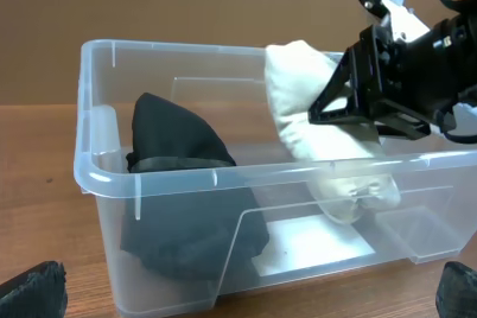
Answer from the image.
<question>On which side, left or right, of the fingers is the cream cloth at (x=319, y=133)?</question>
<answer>Right</answer>
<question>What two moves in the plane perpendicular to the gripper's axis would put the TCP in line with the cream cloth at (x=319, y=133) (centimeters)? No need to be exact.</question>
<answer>Right by 6 centimeters, down by 7 centimeters</answer>
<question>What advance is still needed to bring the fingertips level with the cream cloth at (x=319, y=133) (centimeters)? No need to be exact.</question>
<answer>25 centimeters</answer>
